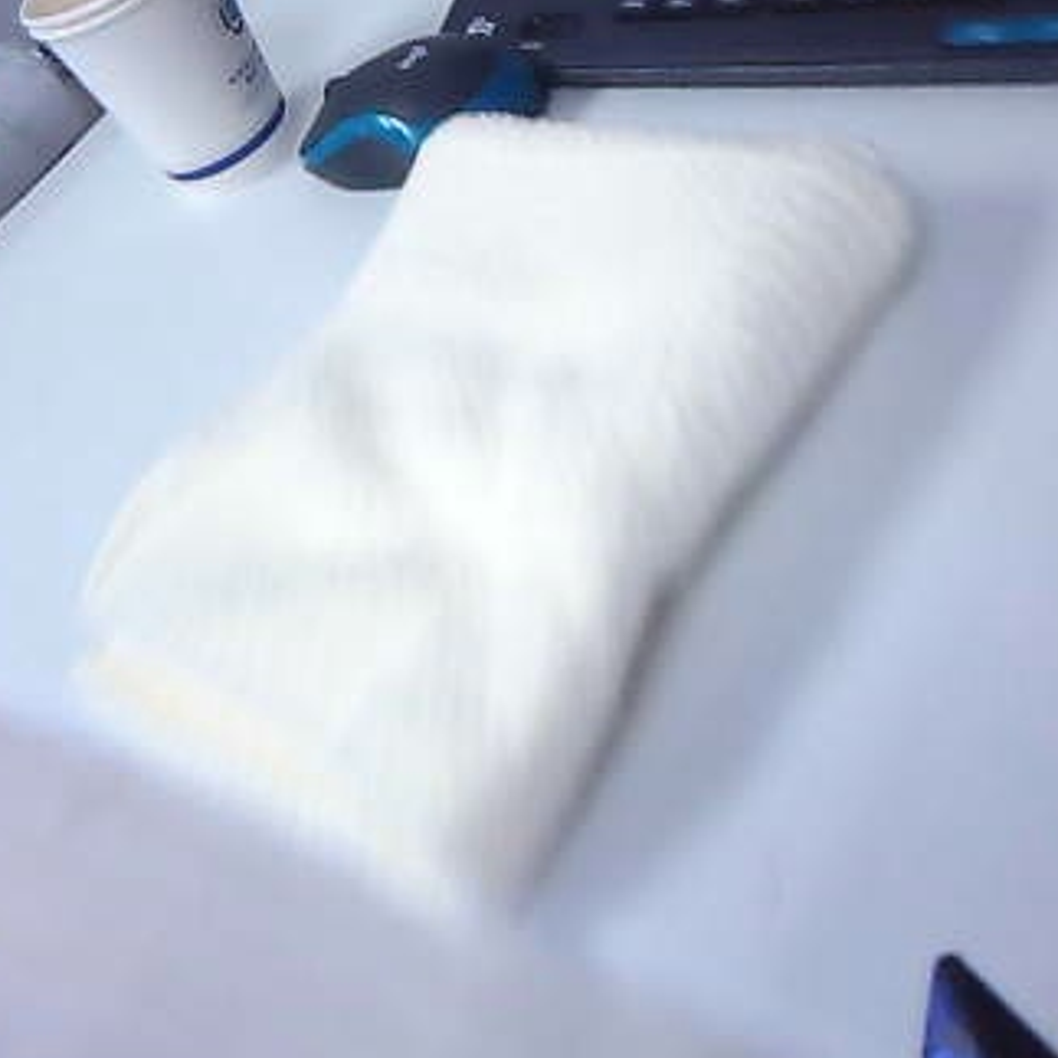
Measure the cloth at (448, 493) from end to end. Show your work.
True span ~ 19.1 cm
Opposite edges: (257, 806), (665, 139)
Apparent span = sqrt((665 - 257)**2 + (806 - 139)**2) = 782 px
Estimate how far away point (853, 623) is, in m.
0.303
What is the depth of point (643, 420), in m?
0.324
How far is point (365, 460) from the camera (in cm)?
36.2
